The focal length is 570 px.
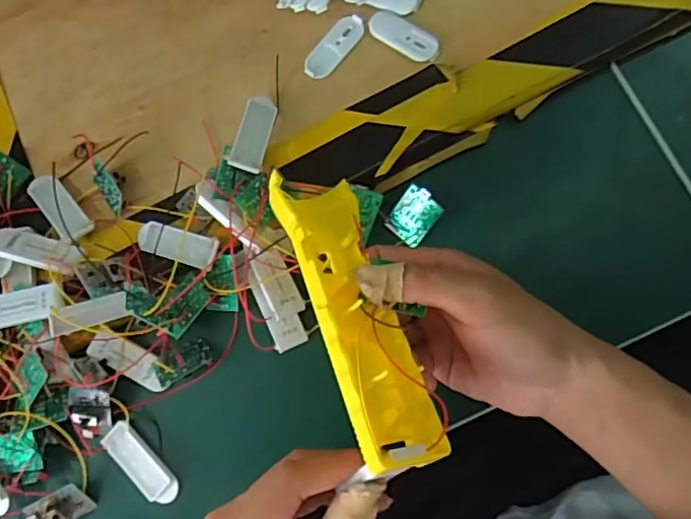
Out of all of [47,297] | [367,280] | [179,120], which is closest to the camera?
[367,280]

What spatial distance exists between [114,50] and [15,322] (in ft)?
0.650

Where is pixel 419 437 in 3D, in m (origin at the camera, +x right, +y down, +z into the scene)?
(0.034, 0.082, 0.265)

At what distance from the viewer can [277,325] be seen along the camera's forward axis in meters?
0.360

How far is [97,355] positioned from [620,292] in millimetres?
328

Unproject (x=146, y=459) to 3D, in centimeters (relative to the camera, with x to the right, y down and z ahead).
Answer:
(-12.6, 12.6, 36.0)

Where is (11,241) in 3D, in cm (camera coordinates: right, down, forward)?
(-21.5, -1.2, 36.4)

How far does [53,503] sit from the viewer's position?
0.353m

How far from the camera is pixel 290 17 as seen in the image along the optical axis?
38.0 centimetres

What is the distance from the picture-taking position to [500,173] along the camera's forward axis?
37.2 centimetres

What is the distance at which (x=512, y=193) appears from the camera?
370mm

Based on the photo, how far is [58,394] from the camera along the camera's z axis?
14.20 inches

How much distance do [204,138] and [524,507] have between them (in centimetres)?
40.1

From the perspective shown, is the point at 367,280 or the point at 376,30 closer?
the point at 367,280

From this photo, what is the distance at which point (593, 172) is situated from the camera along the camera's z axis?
0.358 metres

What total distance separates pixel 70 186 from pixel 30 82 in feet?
0.288

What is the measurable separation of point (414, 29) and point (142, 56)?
189 millimetres

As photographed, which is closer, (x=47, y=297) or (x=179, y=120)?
(x=47, y=297)

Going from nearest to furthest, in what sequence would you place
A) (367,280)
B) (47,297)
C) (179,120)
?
(367,280)
(47,297)
(179,120)

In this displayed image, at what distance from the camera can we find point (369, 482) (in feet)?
0.852

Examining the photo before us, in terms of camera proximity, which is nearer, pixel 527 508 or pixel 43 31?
pixel 43 31

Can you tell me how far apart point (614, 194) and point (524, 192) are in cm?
5.3

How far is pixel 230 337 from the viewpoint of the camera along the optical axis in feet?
1.225
